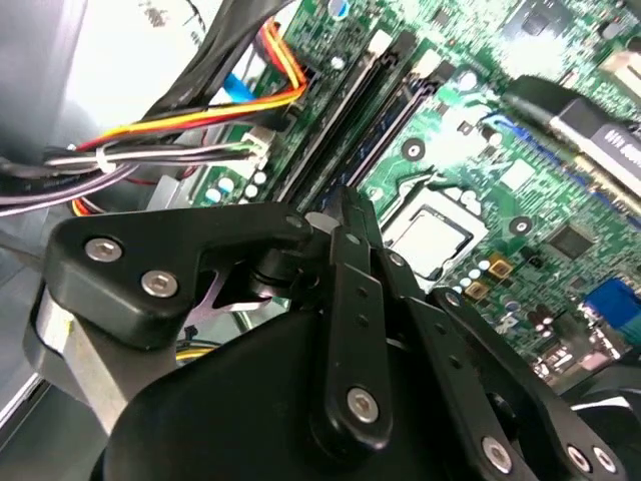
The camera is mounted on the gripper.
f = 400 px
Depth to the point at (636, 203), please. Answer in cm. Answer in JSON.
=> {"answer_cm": 12.8}
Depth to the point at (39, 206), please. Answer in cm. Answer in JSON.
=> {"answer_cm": 15.1}
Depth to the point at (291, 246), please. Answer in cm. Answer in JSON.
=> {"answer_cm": 11.5}
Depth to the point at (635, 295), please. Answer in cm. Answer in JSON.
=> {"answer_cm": 22.4}
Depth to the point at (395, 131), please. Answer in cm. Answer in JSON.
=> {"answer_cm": 18.2}
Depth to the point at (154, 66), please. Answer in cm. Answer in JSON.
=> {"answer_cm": 19.8}
